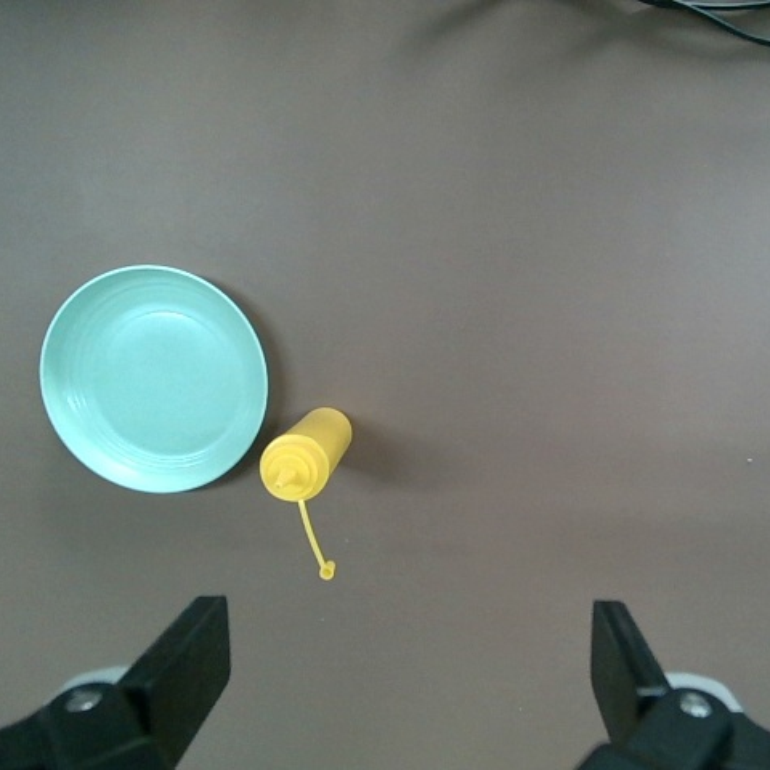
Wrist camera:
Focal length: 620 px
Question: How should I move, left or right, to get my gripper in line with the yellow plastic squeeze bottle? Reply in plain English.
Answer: Measured against the claw, the yellow plastic squeeze bottle lies left.

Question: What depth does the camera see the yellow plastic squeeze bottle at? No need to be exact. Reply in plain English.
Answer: By my estimate, the yellow plastic squeeze bottle is 423 millimetres from the camera.

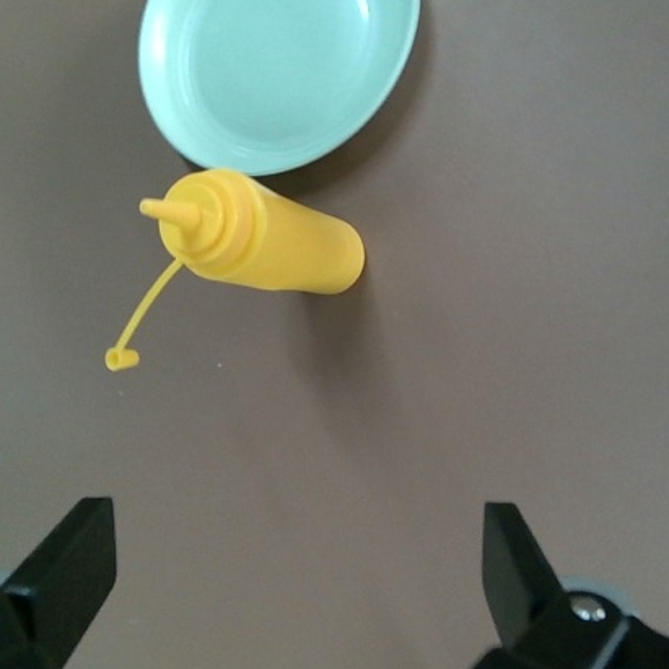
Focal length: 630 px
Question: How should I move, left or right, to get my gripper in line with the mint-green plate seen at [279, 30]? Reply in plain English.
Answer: Measured against the claw, the mint-green plate lies left.

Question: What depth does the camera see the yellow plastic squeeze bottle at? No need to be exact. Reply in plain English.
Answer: By my estimate, the yellow plastic squeeze bottle is 251 millimetres from the camera.

